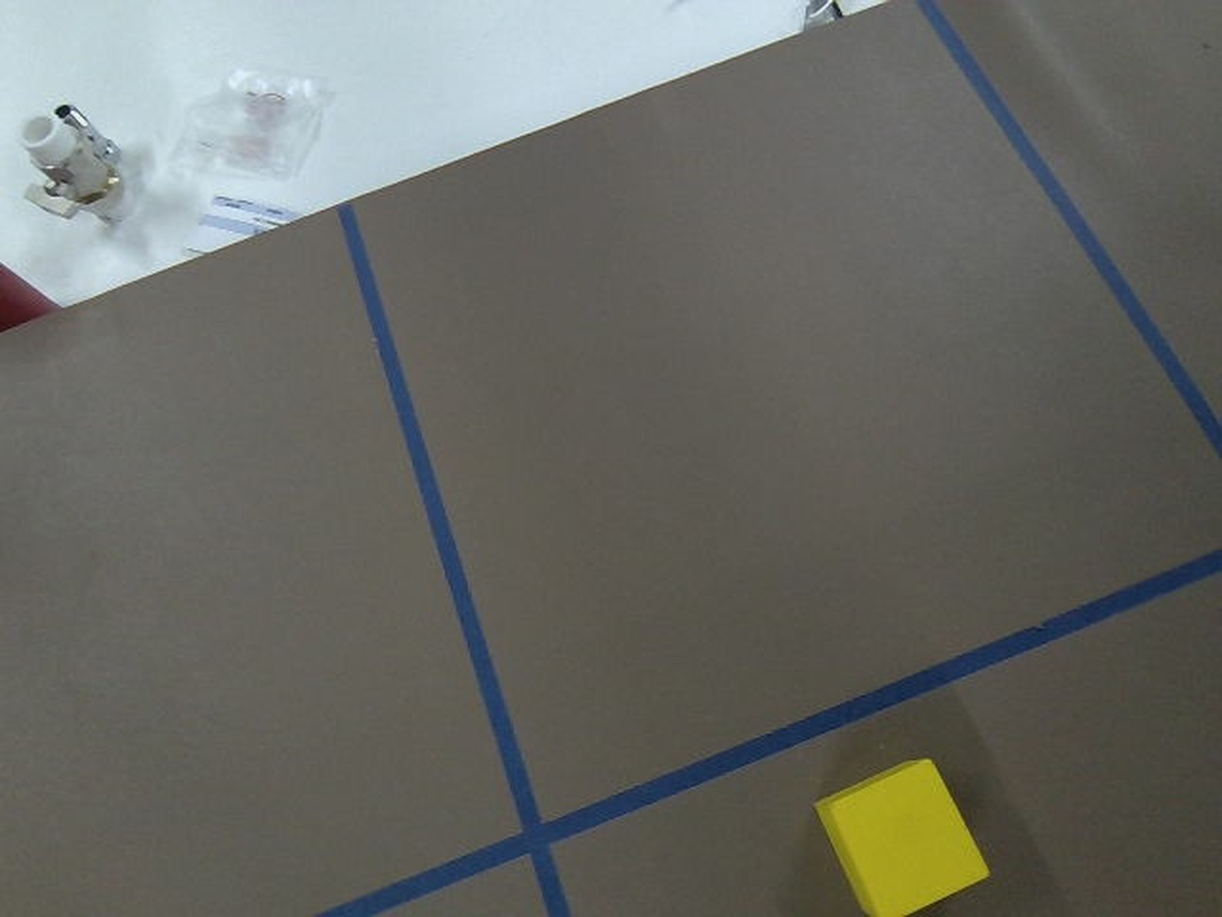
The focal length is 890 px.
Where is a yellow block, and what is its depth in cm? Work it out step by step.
Location: (902, 839)
Endpoints: (844, 866), (959, 814)
Size in pixels = √((959 − 844)² + (866 − 814)²) = 126 px
True size ≈ 5.3 cm
Distance = focal length × true size ÷ size in pixels = 890 × 5.3 ÷ 126 = 37.4 cm
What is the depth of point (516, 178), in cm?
56.5
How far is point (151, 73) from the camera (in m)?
0.733
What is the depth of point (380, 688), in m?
0.466
